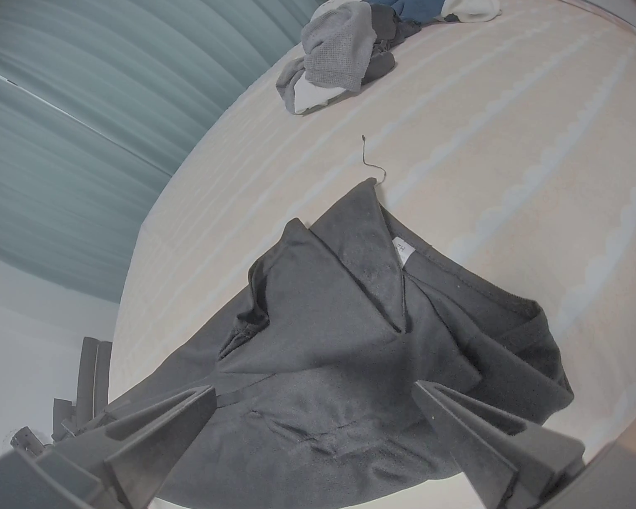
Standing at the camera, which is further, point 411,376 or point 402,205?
point 402,205

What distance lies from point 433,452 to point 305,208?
238mm

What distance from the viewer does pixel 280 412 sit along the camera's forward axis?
0.149 m

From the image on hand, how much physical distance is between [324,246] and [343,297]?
0.051 meters

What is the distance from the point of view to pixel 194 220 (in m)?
0.473

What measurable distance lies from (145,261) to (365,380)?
905mm

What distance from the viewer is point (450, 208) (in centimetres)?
15.1

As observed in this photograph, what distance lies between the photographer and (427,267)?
14.0 cm

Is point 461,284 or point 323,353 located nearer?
point 461,284

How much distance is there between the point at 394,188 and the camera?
0.188m

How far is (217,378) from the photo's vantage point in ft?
0.671

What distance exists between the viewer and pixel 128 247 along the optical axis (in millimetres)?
1529

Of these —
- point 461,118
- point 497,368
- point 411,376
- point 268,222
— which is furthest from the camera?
point 268,222

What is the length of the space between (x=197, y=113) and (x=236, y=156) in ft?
3.656

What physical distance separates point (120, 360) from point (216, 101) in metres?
1.490

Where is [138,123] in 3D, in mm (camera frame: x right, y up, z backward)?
(-1120, 875, -1012)

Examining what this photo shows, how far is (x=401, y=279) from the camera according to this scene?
0.143 m

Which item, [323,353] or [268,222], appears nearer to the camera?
[323,353]

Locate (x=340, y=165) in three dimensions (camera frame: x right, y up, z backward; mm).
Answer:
(26, 101, -240)

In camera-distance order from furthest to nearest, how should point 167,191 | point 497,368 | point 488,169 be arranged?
1. point 167,191
2. point 488,169
3. point 497,368

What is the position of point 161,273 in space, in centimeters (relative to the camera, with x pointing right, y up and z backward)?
(-41.9, -4.1, -49.5)

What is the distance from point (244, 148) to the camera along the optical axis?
1.526ft

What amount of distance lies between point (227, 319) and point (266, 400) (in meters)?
0.111
